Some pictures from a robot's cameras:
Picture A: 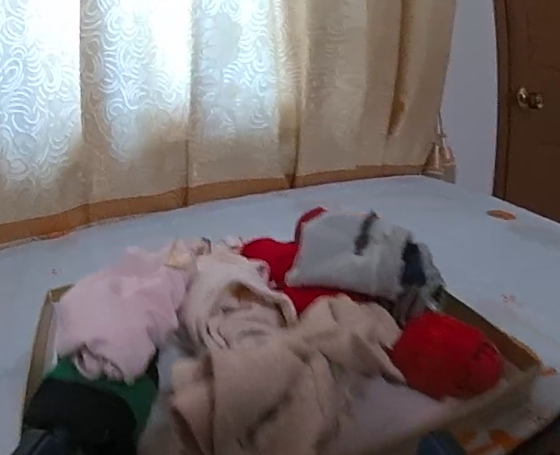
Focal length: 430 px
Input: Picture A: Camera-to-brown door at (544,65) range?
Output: It's 104.2cm away.
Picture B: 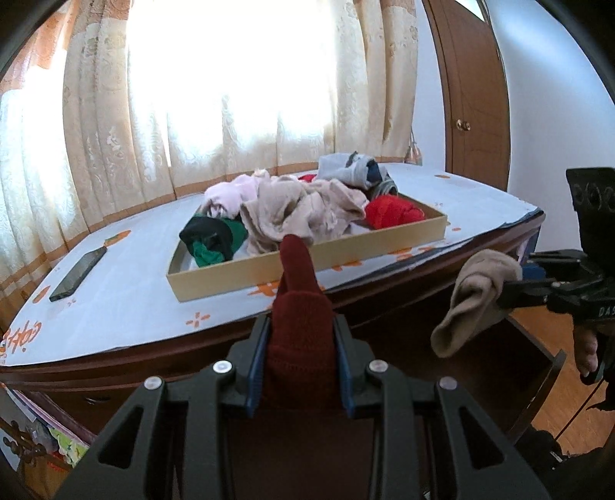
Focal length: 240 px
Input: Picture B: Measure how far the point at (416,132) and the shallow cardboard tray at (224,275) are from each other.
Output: About 95.9cm.
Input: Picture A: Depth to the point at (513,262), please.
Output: Around 44.1cm.
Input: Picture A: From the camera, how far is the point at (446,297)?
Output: I'd say 31.2cm.
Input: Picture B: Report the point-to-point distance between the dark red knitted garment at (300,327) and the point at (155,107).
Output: That's roughly 67.4cm.
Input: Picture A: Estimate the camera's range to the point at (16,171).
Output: Around 50.8cm.
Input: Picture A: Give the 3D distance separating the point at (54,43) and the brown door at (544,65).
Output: It's about 124.3cm.
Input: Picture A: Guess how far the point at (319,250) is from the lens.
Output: Its depth is about 28.2cm.
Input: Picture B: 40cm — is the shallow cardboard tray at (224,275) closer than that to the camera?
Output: yep
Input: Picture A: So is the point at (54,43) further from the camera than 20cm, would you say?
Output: yep
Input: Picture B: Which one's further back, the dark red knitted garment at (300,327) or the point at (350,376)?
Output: The dark red knitted garment at (300,327) lies farther out.
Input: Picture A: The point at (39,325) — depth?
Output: About 28.5cm from the camera.
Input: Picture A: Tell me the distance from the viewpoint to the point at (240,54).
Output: 60.9cm from the camera.
